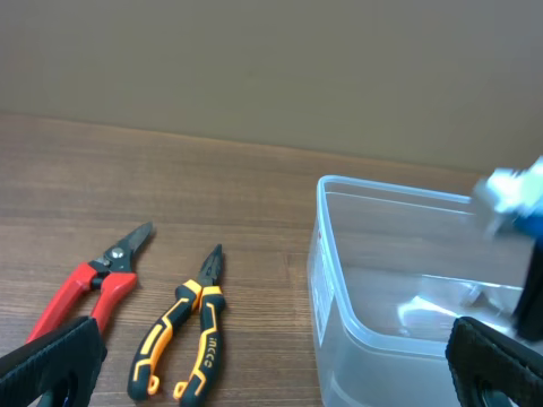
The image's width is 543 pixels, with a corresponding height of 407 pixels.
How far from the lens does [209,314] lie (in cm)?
28.7

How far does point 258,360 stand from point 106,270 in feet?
0.487

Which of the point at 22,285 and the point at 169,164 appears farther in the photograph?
the point at 169,164

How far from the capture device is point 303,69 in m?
0.561

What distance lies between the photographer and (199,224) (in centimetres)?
41.1

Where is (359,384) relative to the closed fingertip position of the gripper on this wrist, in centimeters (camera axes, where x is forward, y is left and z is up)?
(12.6, -5.3, -7.7)

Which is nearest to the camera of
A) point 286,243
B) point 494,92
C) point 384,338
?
point 384,338

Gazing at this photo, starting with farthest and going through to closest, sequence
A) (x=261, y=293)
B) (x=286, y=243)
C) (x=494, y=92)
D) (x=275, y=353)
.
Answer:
(x=494, y=92) → (x=286, y=243) → (x=261, y=293) → (x=275, y=353)

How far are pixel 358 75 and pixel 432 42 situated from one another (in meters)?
0.120

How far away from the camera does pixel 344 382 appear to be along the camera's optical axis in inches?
9.00

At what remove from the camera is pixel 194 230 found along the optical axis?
401 mm

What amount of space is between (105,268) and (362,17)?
1.549ft

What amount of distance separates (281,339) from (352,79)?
16.91 inches

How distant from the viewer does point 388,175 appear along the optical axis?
0.609m

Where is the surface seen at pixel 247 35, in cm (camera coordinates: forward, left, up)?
(52.8, 3.5, 24.2)

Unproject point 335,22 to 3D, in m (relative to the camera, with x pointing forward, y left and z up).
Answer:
(0.525, -0.092, 0.261)

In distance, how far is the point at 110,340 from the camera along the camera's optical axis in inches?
10.77

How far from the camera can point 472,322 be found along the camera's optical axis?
0.282 ft

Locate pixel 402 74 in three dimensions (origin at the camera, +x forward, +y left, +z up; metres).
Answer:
(0.575, -0.207, 0.205)

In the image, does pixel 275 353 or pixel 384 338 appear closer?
pixel 384 338

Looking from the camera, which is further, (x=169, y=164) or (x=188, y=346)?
(x=169, y=164)

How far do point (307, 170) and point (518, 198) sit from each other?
37.3cm

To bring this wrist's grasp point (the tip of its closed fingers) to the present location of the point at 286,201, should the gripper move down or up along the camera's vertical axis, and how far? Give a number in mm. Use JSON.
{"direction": "up", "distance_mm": 36}

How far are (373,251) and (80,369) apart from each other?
1.074ft

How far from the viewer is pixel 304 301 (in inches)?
13.42

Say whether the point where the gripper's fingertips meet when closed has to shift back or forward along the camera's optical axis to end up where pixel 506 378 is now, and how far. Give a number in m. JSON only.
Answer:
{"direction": "back", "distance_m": 0.024}

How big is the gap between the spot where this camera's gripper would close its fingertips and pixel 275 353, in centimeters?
21.1
